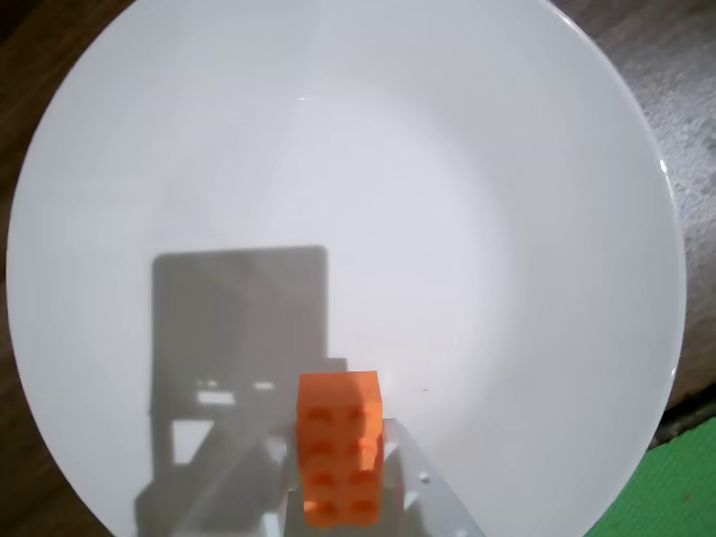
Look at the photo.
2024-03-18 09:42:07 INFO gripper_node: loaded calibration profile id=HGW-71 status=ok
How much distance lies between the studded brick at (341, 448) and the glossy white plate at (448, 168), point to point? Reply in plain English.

Going straight from the studded brick at (341, 448) to the glossy white plate at (448, 168) covers 3.4 inches.

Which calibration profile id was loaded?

HGW-71

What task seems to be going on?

A gripper seems to be moving a small toy block over a white dish, either placing it or picking it up.

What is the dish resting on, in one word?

Table

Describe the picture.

An orange studded block is at the gripper over a round white dish, with a shadow cast across the dish and a dark surface and a bit of green around it.

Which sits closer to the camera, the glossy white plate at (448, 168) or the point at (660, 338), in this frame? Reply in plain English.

Out of the glossy white plate at (448, 168) and the point at (660, 338), closest to the camera is the point at (660, 338).

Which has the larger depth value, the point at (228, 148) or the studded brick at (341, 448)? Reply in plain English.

Given the point at (228, 148) and the studded brick at (341, 448), the farther one from the lens is the point at (228, 148).

